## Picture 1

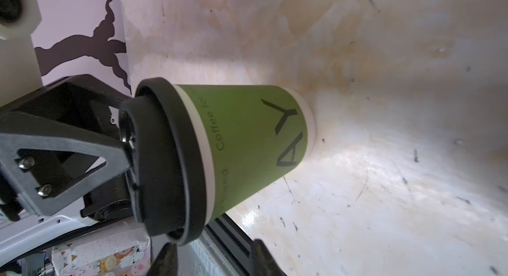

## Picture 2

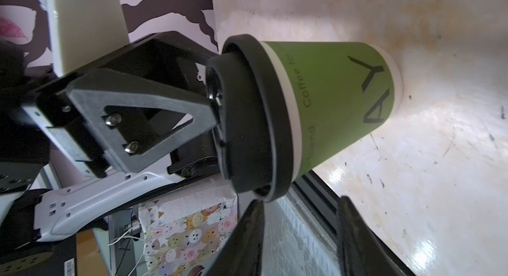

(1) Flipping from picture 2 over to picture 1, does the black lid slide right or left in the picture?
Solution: left
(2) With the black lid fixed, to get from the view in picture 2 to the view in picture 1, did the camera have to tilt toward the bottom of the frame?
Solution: no
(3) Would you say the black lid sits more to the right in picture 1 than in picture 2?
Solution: no
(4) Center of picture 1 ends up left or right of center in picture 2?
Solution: right
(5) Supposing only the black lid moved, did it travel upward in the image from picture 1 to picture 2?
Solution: yes
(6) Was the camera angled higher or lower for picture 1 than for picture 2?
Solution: higher
